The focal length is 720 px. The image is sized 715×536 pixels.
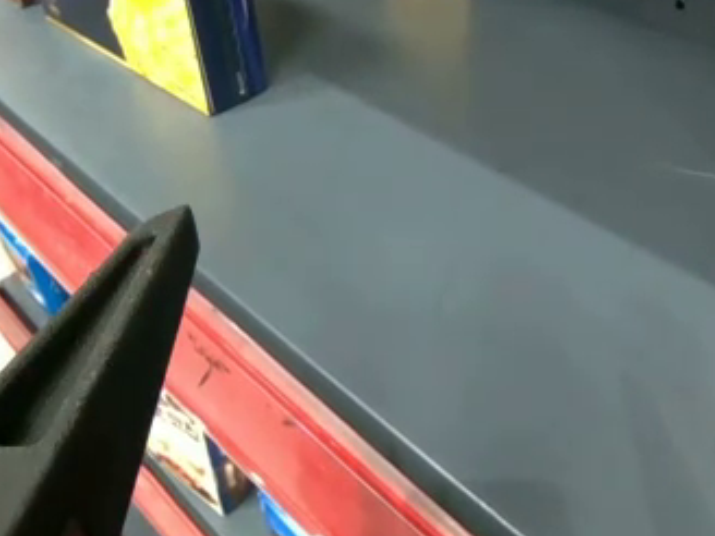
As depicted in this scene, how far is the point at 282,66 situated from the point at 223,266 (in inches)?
5.76

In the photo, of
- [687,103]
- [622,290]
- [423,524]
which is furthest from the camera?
[687,103]

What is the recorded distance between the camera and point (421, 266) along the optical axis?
287 millimetres

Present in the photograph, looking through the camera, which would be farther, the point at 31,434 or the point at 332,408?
the point at 332,408

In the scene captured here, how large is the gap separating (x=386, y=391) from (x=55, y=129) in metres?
0.220

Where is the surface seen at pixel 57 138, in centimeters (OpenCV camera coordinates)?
(-14.1, -6.2, 35.7)

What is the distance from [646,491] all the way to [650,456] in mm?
13

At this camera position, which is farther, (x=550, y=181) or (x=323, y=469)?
(x=550, y=181)

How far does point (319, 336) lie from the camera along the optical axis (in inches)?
10.44

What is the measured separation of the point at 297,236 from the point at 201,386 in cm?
7.0

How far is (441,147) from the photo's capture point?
0.336m

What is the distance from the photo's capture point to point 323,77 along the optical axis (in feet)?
1.252

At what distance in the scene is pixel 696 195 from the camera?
12.06 inches

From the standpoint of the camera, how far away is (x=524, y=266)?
0.930 ft

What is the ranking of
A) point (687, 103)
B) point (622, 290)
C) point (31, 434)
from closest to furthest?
point (31, 434) < point (622, 290) < point (687, 103)

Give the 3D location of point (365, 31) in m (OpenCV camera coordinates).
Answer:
(0.005, -0.137, 0.414)

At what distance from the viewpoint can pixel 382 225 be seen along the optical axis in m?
0.304

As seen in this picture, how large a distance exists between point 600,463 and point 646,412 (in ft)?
0.086

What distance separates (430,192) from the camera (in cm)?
31.6

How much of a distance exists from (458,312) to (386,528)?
0.272 ft

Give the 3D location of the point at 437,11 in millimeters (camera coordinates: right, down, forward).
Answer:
(48, -154, 427)

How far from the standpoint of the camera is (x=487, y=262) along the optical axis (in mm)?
286

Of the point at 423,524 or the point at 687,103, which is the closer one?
the point at 423,524
